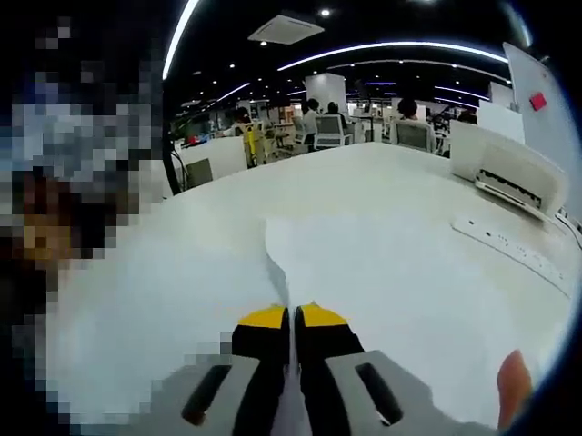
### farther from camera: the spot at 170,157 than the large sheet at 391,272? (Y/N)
Y.

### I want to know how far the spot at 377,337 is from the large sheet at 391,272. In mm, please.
They're about 61 mm apart.

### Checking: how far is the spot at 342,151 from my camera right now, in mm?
587 mm or so.

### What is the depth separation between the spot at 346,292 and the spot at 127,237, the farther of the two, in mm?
The spot at 127,237 is 98 mm farther back.

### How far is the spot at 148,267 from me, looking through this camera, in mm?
Approximately 165 mm.

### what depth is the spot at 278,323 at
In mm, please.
Estimated at 87 mm.

